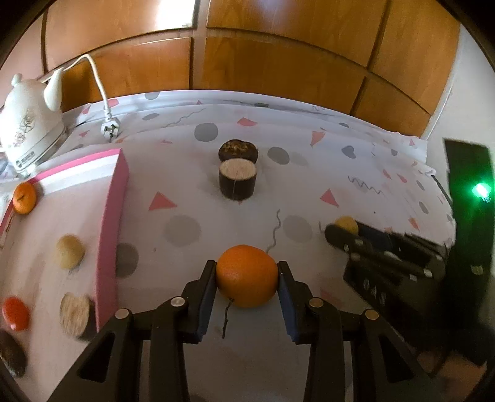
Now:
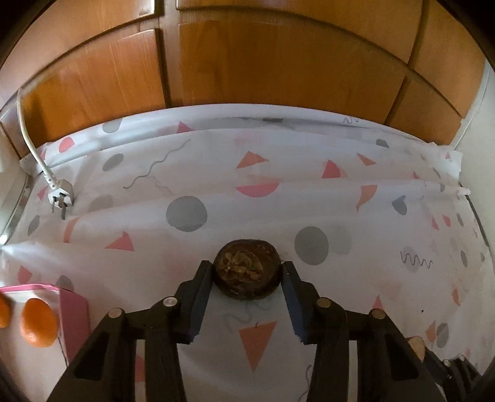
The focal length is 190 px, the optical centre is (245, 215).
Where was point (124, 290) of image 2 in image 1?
[159, 164]
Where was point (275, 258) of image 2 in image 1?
[253, 148]
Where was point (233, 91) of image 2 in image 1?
[235, 84]
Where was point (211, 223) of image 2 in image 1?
[218, 138]
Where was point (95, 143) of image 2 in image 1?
[134, 106]
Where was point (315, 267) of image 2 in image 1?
[280, 165]
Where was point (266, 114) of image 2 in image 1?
[256, 100]
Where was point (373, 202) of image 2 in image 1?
[325, 145]
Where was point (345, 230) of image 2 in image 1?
[302, 155]
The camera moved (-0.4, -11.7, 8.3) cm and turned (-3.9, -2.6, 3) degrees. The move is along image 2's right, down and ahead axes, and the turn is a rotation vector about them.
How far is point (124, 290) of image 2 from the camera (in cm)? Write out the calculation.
Match in image 1: (159, 164)
Lens distortion: too large to triangulate
Depth: about 10.6 cm
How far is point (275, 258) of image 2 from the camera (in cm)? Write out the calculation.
Match in image 1: (253, 148)
Lens distortion: small
Without the rotation = (253, 148) rotated by (3.9, 2.6, -3) degrees = (258, 132)
Disparity in y = 132 - 258 = -126 px
Pixels from centre = 132 - 215 = -83 px
Depth = (focal length * move down - pixels from centre * move ahead) / disparity = (190 * (-11.7) - (-83) * 8.3) / (-126) = (-2223 - (-688.9)) / (-126) = -1534.1 / (-126) = 12.2 cm
